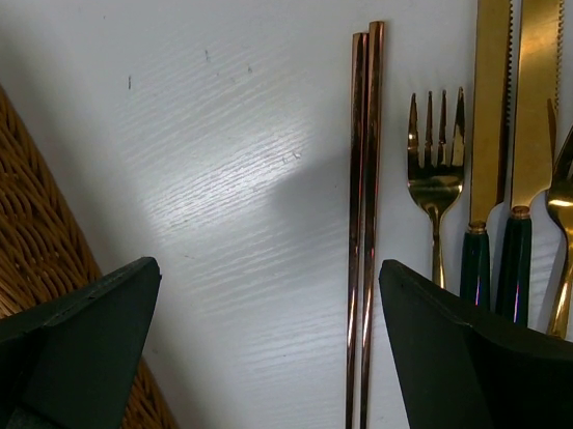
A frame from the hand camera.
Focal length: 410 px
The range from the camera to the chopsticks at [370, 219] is 0.196 m.
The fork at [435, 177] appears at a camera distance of 0.182 m.
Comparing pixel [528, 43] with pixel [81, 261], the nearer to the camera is pixel [528, 43].
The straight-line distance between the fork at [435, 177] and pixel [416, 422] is 0.108 m.
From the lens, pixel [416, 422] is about 0.108 m away.
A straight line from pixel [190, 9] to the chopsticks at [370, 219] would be 0.133 m long.
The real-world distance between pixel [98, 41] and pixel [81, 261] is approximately 0.123 m.
